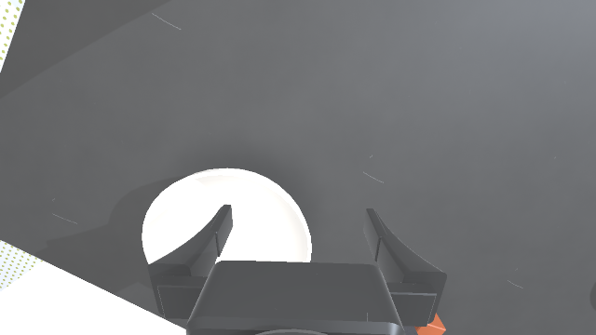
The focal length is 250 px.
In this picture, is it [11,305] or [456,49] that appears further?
[11,305]

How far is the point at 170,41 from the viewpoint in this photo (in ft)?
0.691

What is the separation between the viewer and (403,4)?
204mm

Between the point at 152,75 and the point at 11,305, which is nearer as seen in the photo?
the point at 152,75

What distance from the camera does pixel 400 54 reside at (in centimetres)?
21.6

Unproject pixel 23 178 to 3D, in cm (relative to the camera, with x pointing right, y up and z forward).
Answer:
(-27.0, -1.1, 25.0)

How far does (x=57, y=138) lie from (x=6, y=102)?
0.048 m

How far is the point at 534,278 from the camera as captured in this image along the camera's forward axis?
298 millimetres

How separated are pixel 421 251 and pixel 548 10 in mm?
244

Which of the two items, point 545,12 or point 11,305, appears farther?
point 11,305

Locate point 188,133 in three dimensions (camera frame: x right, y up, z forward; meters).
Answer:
(-0.102, 0.032, 0.237)

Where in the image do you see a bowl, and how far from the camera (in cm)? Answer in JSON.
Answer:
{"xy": [252, 214], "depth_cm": 26.1}

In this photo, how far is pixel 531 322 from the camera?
12.66 inches

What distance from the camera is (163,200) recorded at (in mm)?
206

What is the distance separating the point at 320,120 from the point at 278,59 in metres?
0.064

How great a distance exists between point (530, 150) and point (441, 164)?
0.278ft

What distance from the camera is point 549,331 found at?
1.074 ft

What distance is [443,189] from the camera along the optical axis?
258 mm
